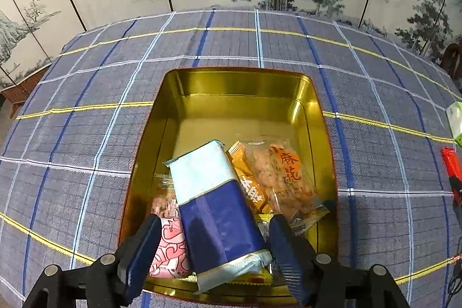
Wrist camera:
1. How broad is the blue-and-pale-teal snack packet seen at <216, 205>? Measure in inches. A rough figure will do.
Probably around 2 inches.
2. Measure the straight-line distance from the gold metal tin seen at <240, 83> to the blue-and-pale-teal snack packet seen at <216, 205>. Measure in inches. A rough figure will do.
It's about 6 inches.
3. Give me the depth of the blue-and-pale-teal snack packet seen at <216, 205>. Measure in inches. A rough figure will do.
I'd say 6 inches.
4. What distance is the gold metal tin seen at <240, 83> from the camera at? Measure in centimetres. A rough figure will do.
The depth is 25 centimetres.
